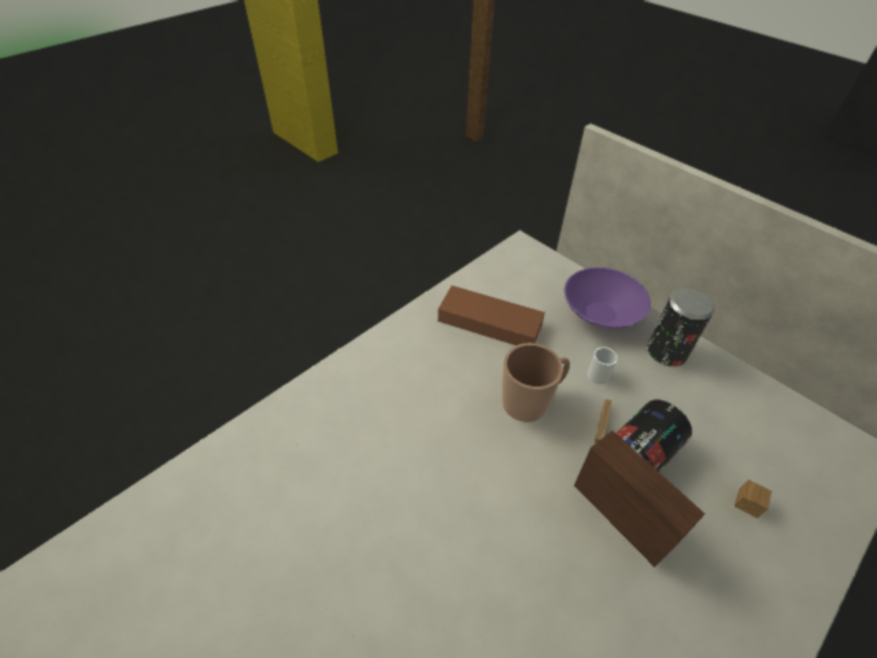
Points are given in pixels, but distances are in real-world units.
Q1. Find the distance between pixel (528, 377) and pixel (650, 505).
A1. about 273 mm

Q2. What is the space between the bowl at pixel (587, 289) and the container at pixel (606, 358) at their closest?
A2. about 52 mm

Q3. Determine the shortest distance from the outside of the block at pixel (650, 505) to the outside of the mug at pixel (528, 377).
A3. about 99 mm

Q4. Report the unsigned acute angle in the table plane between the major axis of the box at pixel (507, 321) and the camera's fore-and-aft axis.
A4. about 69 deg

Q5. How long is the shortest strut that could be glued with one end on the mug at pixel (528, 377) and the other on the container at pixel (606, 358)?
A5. about 49 mm

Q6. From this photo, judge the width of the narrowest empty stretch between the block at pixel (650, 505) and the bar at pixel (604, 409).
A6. about 43 mm

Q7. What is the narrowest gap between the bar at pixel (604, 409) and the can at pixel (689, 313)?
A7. about 126 mm

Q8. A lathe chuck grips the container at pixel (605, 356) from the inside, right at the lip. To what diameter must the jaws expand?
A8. about 32 mm

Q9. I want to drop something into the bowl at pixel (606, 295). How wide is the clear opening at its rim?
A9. about 142 mm

